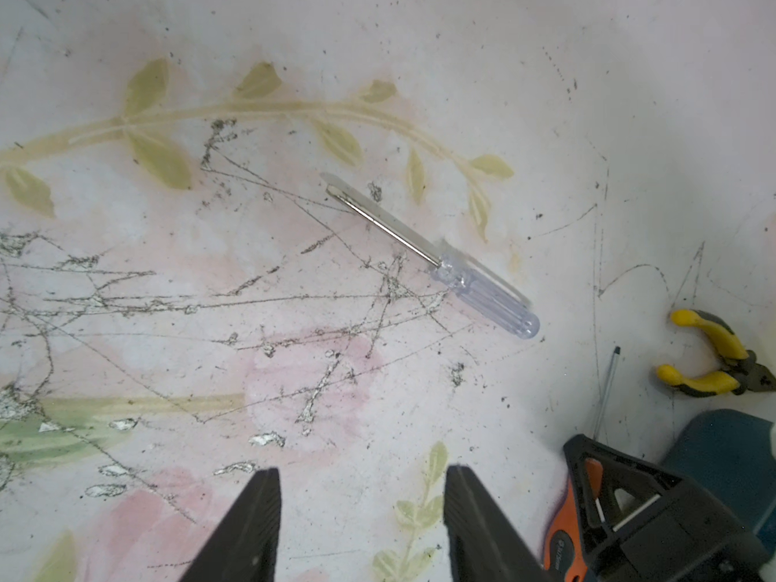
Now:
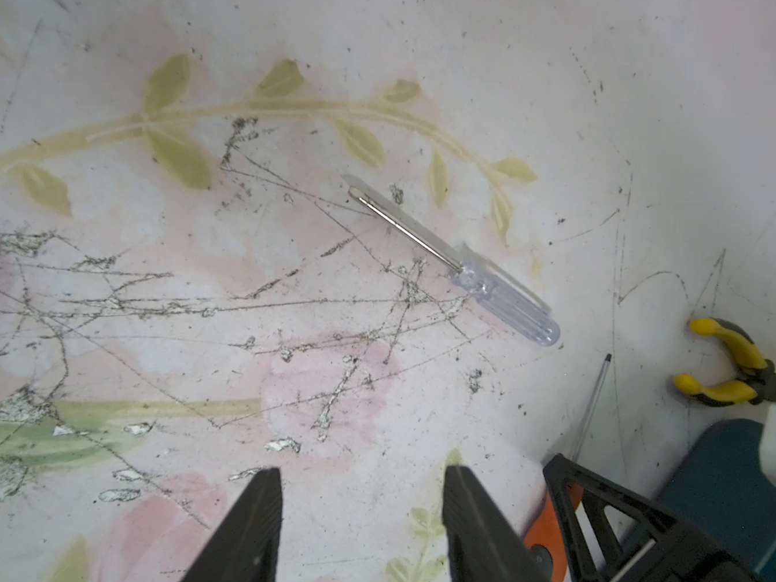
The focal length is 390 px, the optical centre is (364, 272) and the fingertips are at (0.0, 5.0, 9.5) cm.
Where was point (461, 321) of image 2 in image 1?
[442, 316]
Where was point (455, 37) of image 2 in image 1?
[429, 39]
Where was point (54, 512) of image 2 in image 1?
[41, 508]
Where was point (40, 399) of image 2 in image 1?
[25, 396]
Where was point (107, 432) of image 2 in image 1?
[92, 428]
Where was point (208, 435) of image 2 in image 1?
[192, 430]
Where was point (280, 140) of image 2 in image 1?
[258, 141]
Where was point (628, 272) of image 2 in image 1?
[607, 265]
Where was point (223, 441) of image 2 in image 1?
[208, 436]
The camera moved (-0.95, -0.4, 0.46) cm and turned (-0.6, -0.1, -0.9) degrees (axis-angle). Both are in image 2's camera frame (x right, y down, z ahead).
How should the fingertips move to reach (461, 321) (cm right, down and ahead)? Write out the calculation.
In image 1: (442, 316)
Lens distortion: small
With the camera's turn undone = (442, 316) rotated by (0.6, 0.1, 0.9) degrees = (442, 313)
Shift in x = 442 - 461 = -19 px
Pixels from centre = 442 - 364 = 78 px
Depth = (focal length * move right - pixels from centre * move ahead) / shift = (390 * (-0.95) - 78 * 0.46) / (-19) = (-370.5 - 35.88) / (-19) = -406.38 / (-19) = 21.4 cm
Right of the camera ~ 5.4 cm
Down from the camera ~ 2.5 cm
From the fingertips = (right, down, depth) - fingertips = (5.4, 2.5, 21.4) - (0.0, 5.0, 9.5) = (5.4, -2.5, 11.9) cm
Would closing now pinch that exact spot? no
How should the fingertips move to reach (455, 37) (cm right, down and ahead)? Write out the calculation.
In image 1: (429, 39)
Lens distortion: small
With the camera's turn undone = (429, 39) rotated by (0.6, 0.1, 0.9) degrees = (434, 34)
Shift in x = 434 - 455 = -21 px
Pixels from centre = 434 - 364 = 70 px
Depth = (focal length * move right - pixels from centre * move ahead) / shift = (390 * (-0.95) - 70 * 0.46) / (-21) = (-370.5 - 32.2) / (-21) = -402.7 / (-21) = 19.2 cm
Right of the camera ~ 4.5 cm
Down from the camera ~ -10.9 cm
From the fingertips = (right, down, depth) - fingertips = (4.5, -10.9, 19.2) - (0.0, 5.0, 9.5) = (4.5, -15.9, 9.7) cm
Would closing now pinch that exact spot? no
